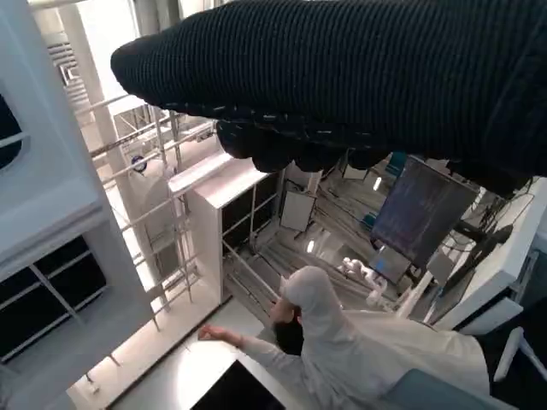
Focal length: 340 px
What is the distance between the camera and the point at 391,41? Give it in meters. 0.062 meters
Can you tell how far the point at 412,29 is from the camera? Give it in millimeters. 60 millimeters
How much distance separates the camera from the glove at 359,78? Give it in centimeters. 6.6 centimeters
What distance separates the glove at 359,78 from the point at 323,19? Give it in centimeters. 1.4 centimeters
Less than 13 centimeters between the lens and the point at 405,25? yes
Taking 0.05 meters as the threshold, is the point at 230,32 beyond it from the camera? yes
